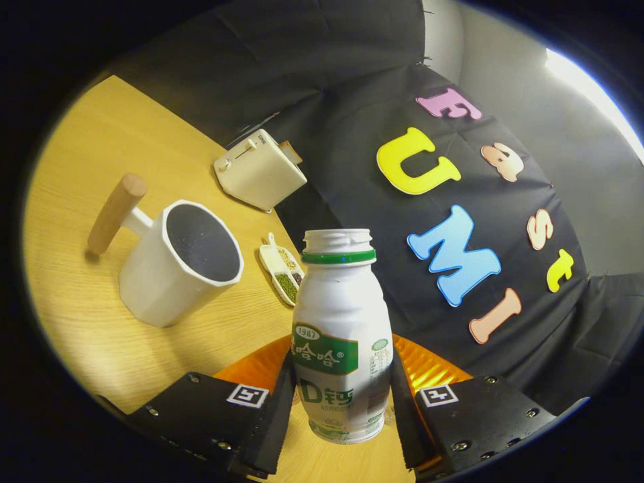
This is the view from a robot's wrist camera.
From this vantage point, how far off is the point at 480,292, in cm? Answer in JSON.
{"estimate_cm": 62.7}
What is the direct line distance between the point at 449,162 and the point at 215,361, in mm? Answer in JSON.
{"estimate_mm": 924}
